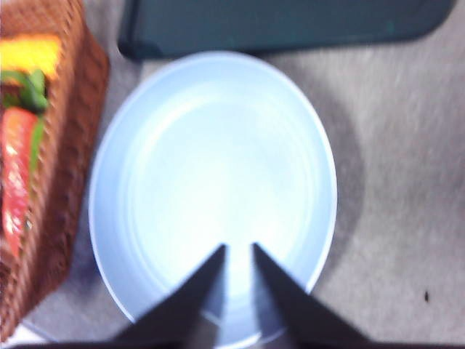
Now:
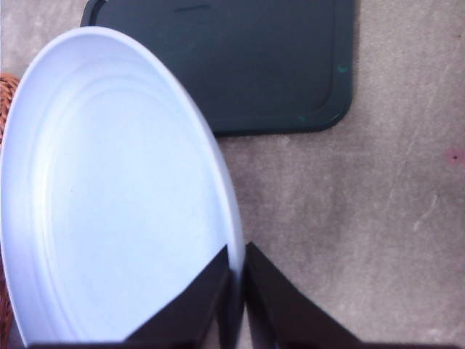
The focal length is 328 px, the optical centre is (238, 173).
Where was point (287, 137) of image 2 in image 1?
[370, 48]
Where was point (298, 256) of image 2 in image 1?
[372, 178]
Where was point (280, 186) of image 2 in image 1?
[358, 104]
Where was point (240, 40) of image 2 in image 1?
out of view
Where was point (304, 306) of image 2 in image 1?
on the gripper
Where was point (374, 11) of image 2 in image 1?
out of view
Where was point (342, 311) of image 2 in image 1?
[420, 236]
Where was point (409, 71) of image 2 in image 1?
out of view
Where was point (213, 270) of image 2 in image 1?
on the gripper
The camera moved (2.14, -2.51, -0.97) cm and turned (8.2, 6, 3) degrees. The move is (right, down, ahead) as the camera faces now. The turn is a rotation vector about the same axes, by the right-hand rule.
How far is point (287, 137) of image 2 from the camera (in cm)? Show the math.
Same point in image 1: (370, 48)
Lens distortion: small
Without the rotation = (370, 48) rotated by (-8.2, -6, -3) degrees = (322, 97)
Shift in y = 97 - 137 = -40 px
Pixels from centre = 97 - 173 = -76 px
Depth = (focal length * move down - pixels from centre * move ahead) / shift = (328 * (-2.51) - (-76) * (-0.97)) / (-40) = (-823.28 - 73.72) / (-40) = -897 / (-40) = 22.4 cm
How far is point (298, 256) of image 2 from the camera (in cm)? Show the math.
Same point in image 1: (372, 178)
Lens distortion: small
Without the rotation = (372, 178) rotated by (-8.2, -6, -3) degrees = (336, 218)
Shift in x = 336 - 298 = 38 px
Pixels from centre = 336 - 238 = 98 px
Depth = (focal length * move right - pixels from centre * move ahead) / shift = (328 * 2.14 - 98 * (-0.97)) / 38 = (701.92 - (-95.06)) / 38 = 796.98 / 38 = 21.0 cm
